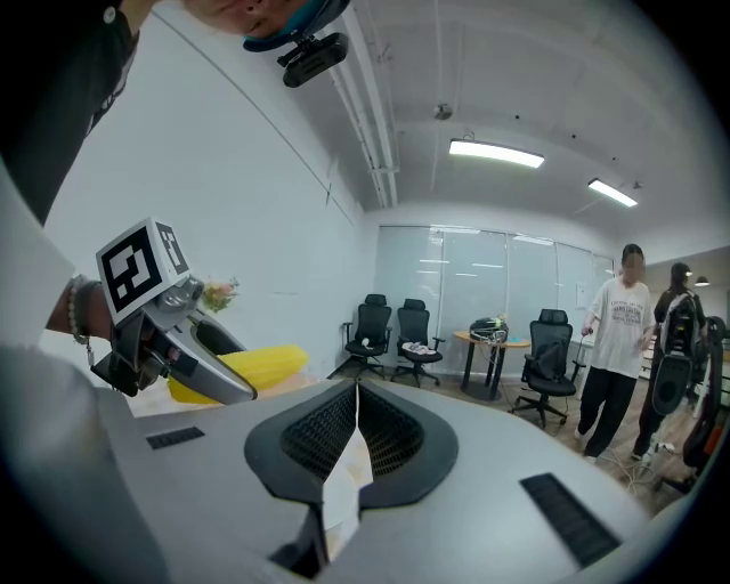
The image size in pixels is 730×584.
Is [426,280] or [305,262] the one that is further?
[426,280]

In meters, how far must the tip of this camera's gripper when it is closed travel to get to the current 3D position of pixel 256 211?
1.053

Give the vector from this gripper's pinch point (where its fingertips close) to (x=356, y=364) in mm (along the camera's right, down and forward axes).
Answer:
(-72, 998, 2300)

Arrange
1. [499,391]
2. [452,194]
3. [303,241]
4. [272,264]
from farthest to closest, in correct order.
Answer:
[452,194] → [499,391] → [303,241] → [272,264]

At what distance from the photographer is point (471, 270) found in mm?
2254

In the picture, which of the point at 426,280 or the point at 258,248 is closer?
the point at 258,248

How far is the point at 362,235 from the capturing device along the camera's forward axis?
2616 millimetres

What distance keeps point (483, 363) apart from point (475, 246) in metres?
1.706

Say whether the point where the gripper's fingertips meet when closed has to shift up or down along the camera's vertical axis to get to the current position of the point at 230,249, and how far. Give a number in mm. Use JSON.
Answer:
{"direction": "up", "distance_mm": 263}

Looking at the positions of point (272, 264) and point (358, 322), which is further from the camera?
point (358, 322)

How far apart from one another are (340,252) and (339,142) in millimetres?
1282

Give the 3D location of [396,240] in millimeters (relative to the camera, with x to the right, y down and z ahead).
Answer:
(523, -790, 2542)

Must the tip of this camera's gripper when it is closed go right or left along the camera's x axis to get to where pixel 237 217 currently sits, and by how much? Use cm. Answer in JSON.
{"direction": "left", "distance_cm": 61.4}

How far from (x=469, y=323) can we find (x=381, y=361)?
1.401m

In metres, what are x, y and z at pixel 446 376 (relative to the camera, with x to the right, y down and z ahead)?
(1.193, 1.198, 2.164)

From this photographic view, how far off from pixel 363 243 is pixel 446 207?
1414mm

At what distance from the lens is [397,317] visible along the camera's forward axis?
2480 mm

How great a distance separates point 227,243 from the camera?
27.35 inches

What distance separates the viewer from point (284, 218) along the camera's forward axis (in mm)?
1053

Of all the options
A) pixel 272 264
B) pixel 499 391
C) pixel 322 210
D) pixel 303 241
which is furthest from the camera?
pixel 499 391

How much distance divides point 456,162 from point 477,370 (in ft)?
10.254

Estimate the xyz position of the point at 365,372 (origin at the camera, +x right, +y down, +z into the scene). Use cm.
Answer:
(4.9, 105.6, 215.7)

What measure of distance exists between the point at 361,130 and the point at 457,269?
2099mm

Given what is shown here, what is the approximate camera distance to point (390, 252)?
256.3 centimetres

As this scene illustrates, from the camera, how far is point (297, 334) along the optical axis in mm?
1306

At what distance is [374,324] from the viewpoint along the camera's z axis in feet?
7.704

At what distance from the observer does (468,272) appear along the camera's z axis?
2270 mm
